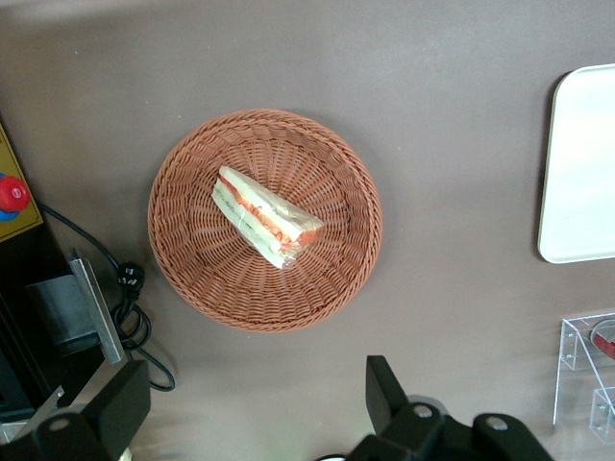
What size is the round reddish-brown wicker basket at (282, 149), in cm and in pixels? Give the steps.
Real size ≈ 29.1 cm
Opposite edges: (149, 220), (381, 220)
Size in pixels = 381 − 149 = 232 px
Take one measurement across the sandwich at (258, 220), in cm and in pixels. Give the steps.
Real size ≈ 6.5 cm
Opposite edges: (247, 239), (274, 194)
Size in pixels = √((274 − 247)² + (239 − 194)²) = 52 px
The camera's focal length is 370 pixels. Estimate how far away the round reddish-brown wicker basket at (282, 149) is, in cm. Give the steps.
Distance from the camera = focal length × real size ÷ size in pixels = 370 × 29.1 ÷ 232 = 46.4 cm
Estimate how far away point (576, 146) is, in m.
0.49
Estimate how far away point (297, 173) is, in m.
0.49
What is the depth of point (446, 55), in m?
0.46
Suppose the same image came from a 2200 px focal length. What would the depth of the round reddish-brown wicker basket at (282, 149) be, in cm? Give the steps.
Distance from the camera = focal length × real size ÷ size in pixels = 2200 × 29.1 ÷ 232 = 275.9 cm
